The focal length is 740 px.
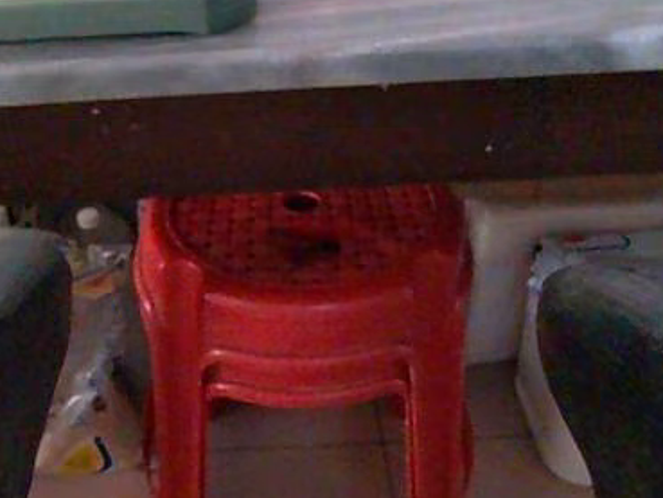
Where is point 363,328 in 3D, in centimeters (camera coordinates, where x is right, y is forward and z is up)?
(2.4, 58.6, -6.2)

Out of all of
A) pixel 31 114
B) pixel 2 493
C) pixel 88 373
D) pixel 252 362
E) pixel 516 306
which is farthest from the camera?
pixel 516 306

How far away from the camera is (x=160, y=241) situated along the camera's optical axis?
625mm

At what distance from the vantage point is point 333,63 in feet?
1.026

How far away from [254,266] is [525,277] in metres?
0.523

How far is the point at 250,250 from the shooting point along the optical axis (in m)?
0.617

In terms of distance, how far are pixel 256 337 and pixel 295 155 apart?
23.3 centimetres

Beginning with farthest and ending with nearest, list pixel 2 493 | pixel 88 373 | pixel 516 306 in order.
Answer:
pixel 516 306 → pixel 88 373 → pixel 2 493

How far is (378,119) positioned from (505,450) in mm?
743

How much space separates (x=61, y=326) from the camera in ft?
0.308

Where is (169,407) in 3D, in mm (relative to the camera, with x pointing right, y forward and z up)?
(-148, 660, -144)

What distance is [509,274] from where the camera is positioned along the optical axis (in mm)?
1010

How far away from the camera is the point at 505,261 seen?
0.997m

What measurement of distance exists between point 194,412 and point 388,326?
192mm

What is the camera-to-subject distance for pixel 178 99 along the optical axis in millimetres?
361

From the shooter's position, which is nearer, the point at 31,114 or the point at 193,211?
the point at 31,114

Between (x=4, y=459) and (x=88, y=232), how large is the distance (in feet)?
2.626

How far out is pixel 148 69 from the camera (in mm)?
308

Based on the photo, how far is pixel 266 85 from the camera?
0.315 metres

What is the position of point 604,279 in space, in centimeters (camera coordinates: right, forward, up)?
(3.3, 9.3, -0.4)

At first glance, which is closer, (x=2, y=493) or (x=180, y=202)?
(x=2, y=493)

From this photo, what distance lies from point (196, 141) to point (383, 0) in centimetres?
11.6

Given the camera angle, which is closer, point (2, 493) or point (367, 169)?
point (2, 493)
